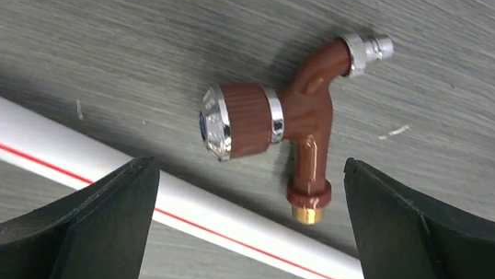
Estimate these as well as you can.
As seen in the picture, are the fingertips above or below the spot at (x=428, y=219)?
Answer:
Above.
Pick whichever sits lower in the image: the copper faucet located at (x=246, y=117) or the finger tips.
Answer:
The finger tips.
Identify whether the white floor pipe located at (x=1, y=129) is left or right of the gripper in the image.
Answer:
Left.
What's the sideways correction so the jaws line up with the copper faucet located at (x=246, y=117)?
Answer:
Left by 0.2 centimeters.
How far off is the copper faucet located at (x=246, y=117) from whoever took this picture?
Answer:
16.9 centimeters.
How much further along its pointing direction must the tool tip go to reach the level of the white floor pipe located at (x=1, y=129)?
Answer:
1.5 centimeters.
